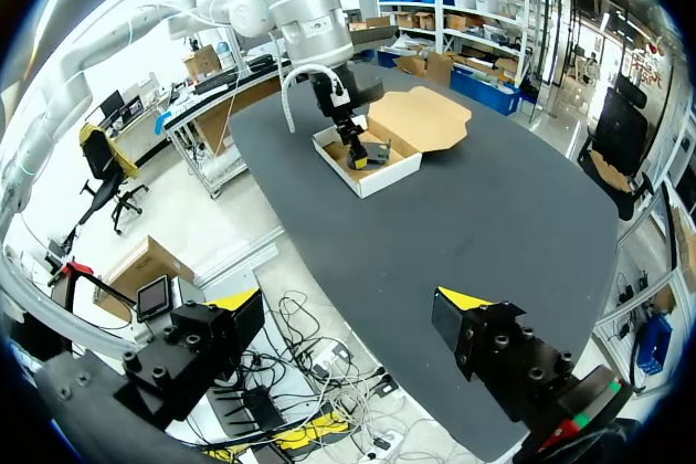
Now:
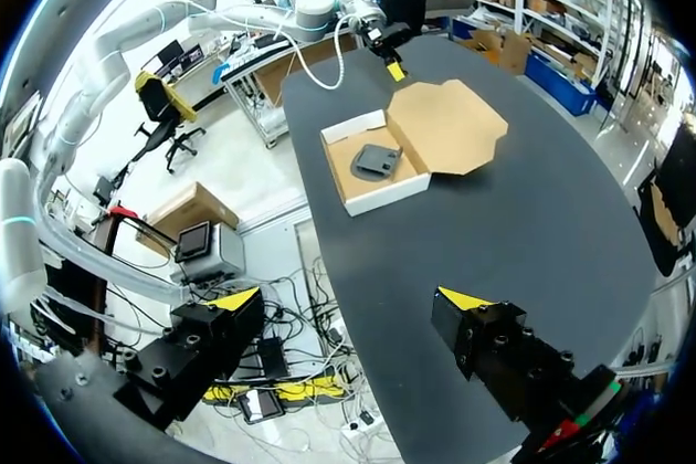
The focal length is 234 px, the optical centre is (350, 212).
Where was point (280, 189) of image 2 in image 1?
[229, 239]
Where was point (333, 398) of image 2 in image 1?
[339, 434]
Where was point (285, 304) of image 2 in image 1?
[260, 350]
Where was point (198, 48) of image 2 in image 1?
[137, 99]
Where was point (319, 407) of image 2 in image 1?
[328, 447]
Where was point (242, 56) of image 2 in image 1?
[183, 104]
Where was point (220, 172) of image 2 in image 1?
[168, 228]
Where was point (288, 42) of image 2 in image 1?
[228, 85]
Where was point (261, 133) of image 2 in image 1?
[205, 183]
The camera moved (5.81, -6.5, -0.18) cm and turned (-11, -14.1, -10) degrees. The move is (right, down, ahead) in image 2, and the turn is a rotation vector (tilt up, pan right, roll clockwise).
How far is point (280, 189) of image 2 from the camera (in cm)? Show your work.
Same point in image 1: (229, 239)
Lens distortion: too large to triangulate
Depth by eye ≈ 148.7 cm
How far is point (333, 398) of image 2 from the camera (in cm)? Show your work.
Same point in image 1: (339, 434)
Lens distortion: too large to triangulate
Depth by eye ≈ 80.1 cm
